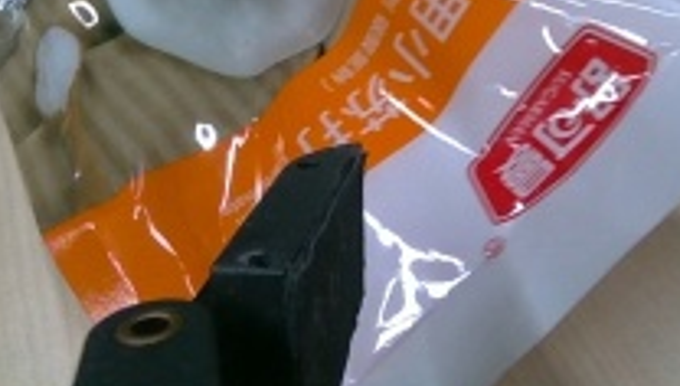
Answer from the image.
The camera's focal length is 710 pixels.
**Of the spot at pixel (495, 214) and the spot at pixel (76, 86), which lies nearer to the camera?**
The spot at pixel (495, 214) is closer to the camera.

**Tell me how far into the scene the spot at pixel (436, 103) sits, measured from the camera.**
About 0.164 m.

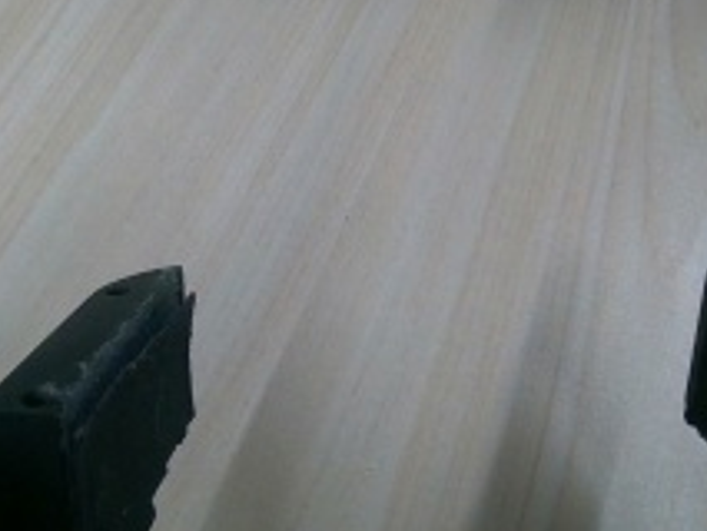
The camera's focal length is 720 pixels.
**Of the spot at pixel (409, 466) and the spot at pixel (549, 233), which lies nearer to the camera?**
The spot at pixel (409, 466) is closer to the camera.

**Tell me how far into the scene the spot at pixel (459, 502) sits, measured from the camera.**
About 0.119 m.

